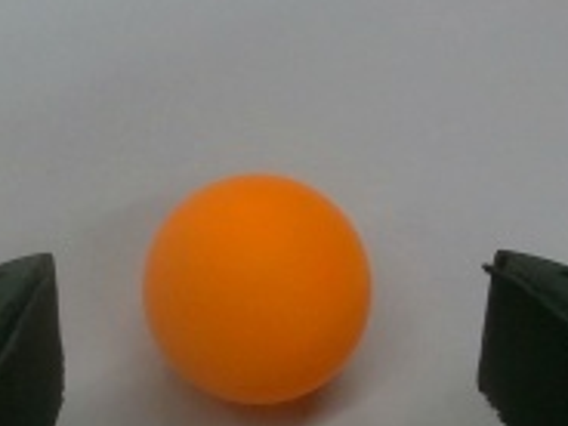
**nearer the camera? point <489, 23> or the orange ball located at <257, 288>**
the orange ball located at <257, 288>

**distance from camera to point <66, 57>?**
around 6.5 inches

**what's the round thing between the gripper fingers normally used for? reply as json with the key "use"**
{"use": "playing games, it looks like a ping pong ball"}

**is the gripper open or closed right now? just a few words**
it's open

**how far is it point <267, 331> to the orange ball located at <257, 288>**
around 0.3 inches

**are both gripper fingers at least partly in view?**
yes, there's a dark finger at each side of the photo.

